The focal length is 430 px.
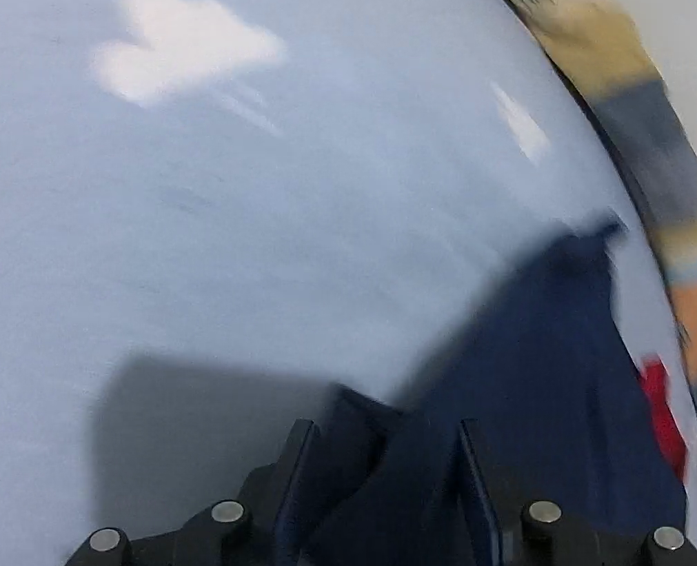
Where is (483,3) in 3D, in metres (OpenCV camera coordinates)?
(0.153, -0.347, 0.414)

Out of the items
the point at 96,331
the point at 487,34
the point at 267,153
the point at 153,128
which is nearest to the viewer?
the point at 96,331

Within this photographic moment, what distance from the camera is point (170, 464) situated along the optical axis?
12.4 cm

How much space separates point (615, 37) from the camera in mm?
416

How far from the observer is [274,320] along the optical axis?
0.165m

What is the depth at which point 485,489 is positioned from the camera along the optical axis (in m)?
0.079

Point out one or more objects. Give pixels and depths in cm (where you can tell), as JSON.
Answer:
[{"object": "folded navy blue garment", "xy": [539, 393]}, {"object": "light blue bed sheet", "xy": [132, 229], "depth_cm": 14.1}]

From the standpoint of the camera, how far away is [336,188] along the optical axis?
8.03 inches

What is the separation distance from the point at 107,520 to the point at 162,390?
0.050 metres

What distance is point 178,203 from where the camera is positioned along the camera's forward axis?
15.4 cm

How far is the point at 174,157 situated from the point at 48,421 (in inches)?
4.34

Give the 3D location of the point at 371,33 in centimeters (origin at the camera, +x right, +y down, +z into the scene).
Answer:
(1.2, -18.0, 26.4)

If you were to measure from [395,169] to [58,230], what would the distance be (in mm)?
175

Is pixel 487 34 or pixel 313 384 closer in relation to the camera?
pixel 313 384

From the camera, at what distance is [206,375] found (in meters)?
0.142

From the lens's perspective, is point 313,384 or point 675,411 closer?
point 313,384

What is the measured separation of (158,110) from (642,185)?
23.34 inches

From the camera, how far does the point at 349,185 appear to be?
0.686 ft
